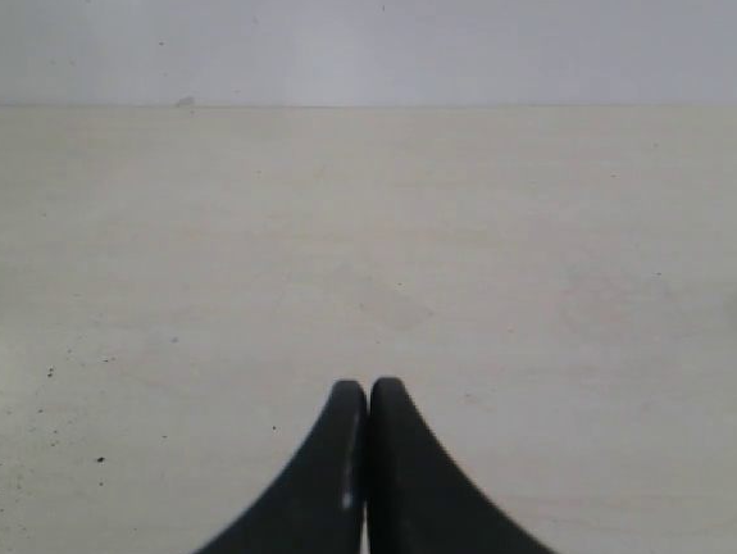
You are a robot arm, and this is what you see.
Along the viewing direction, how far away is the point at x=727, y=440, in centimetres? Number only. 32.5
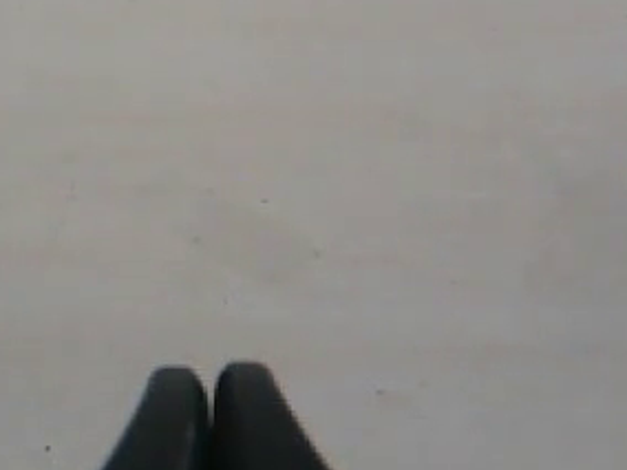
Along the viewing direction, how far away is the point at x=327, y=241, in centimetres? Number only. 41.3
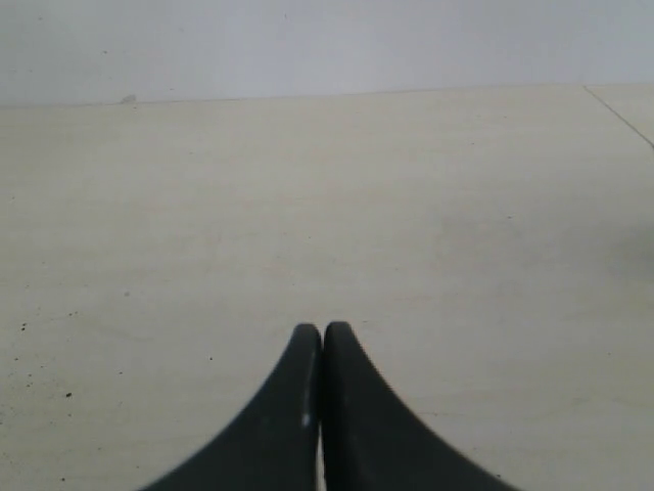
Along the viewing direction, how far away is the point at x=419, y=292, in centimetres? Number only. 37.2
